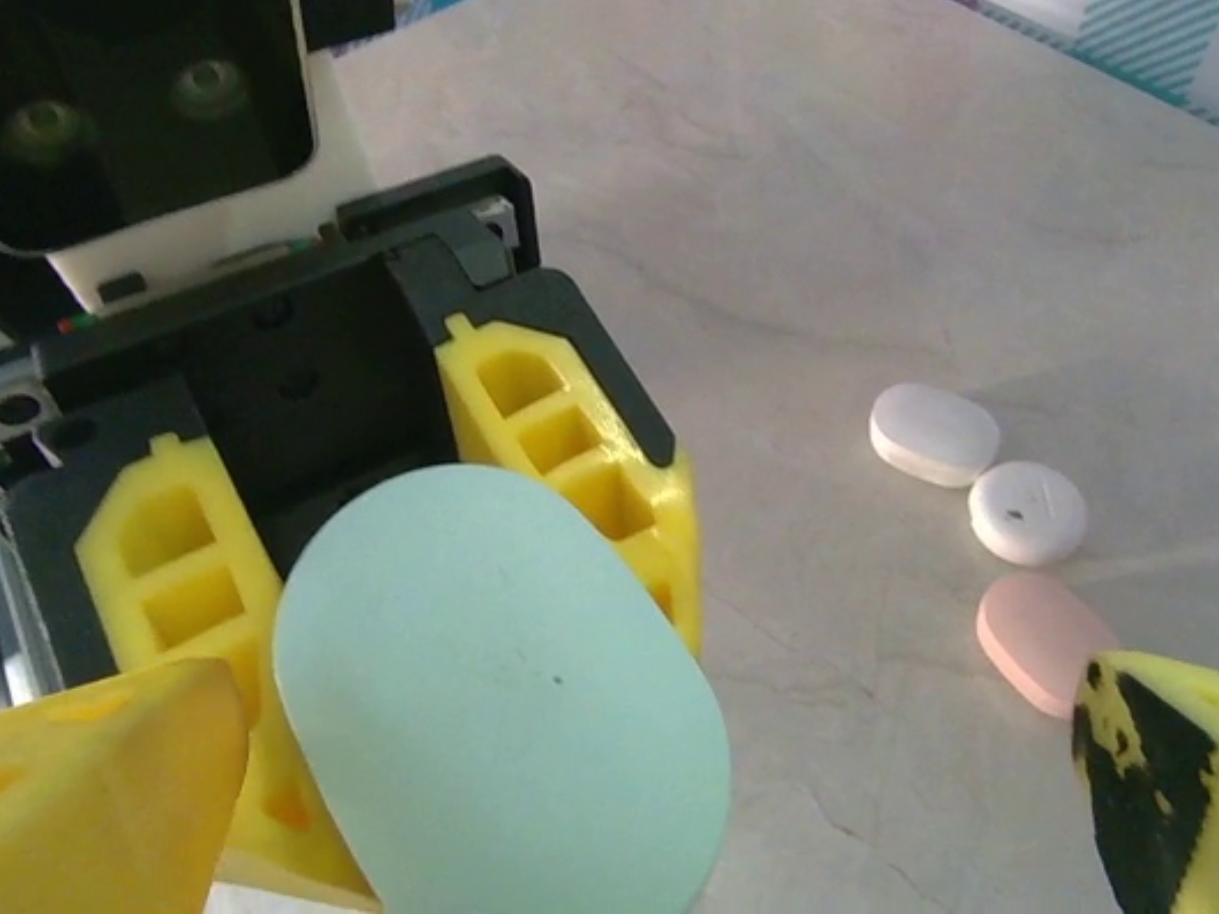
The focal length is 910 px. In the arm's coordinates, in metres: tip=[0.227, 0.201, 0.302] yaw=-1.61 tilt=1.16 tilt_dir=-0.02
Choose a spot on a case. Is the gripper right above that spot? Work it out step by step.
Case: at (503, 719)
Where the gripper would land: (658, 719)
Error right in the image: about -0.017 m
Error up in the image: about 0.000 m
Image right, in the arm's axes = (cos(yaw), sin(yaw)) = (cos(-1.61), sin(-1.61)) = (-0.039, -0.999)
Image up, in the arm's axes = (-sin(yaw), cos(yaw)) = (0.999, -0.039)
Move = error right * image right + error up * image up = -0.017 * (-0.039, -0.999) + 0.000 * (0.999, -0.039) = (0.001, 0.017) m
Target = tip + move = (0.227, 0.201) + (0.001, 0.017) = (0.228, 0.218) m
Length of the move = sqrt(0.001^2 + 0.017^2) = 0.017 m
Lined up (within 0.02 m)? 0.017 < 0.02, so yes
